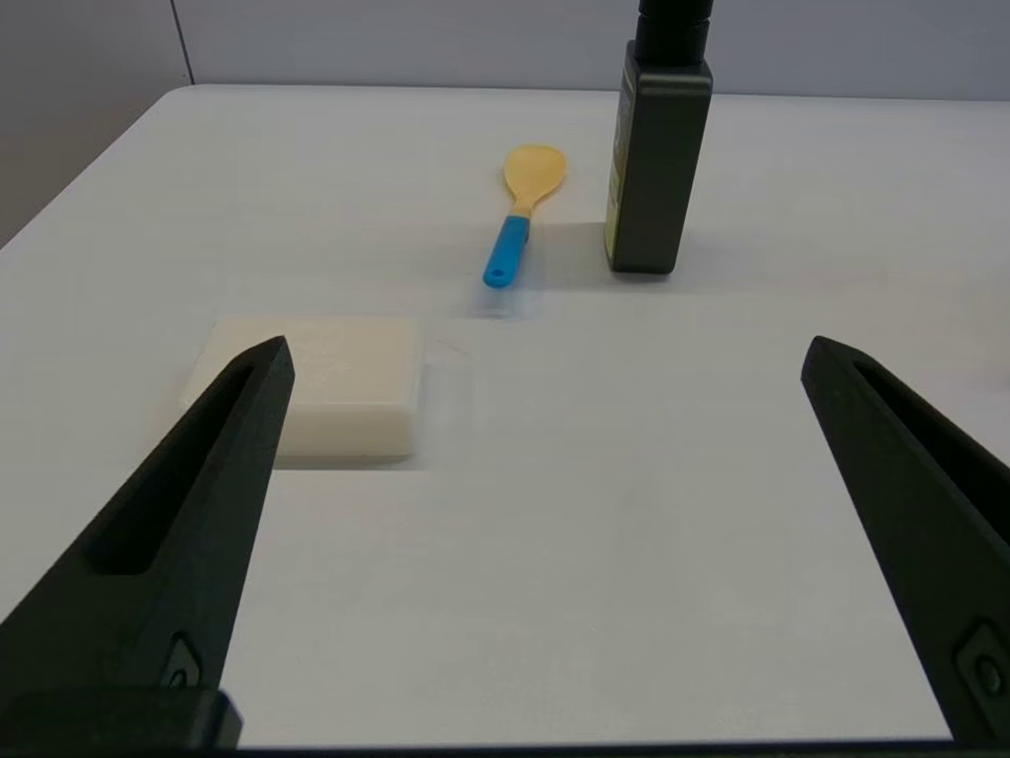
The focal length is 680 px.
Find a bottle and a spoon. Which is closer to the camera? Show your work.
Bottle: pixel (667, 75), depth ≈ 29.7 cm
Spoon: pixel (536, 161), depth ≈ 45.6 cm
Depths: 29.7 < 45.6
Closer: bottle
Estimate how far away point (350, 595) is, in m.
0.214
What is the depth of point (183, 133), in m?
0.498
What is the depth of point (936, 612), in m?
0.084
